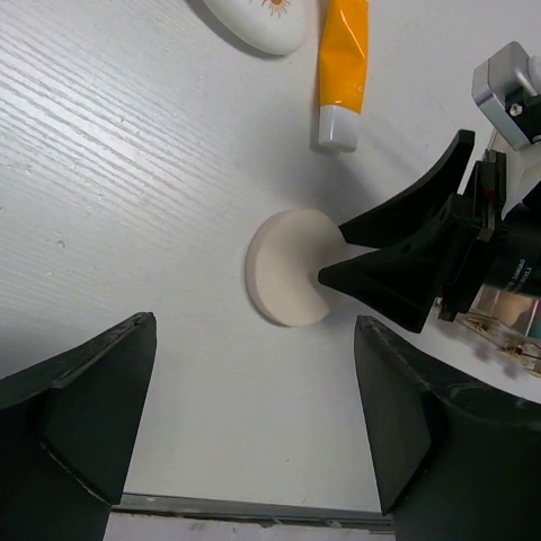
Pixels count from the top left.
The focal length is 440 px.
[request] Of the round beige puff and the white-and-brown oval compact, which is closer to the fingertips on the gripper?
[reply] the round beige puff
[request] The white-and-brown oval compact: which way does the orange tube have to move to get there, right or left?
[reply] left
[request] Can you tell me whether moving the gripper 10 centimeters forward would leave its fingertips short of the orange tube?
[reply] yep
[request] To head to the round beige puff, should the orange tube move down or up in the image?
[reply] down
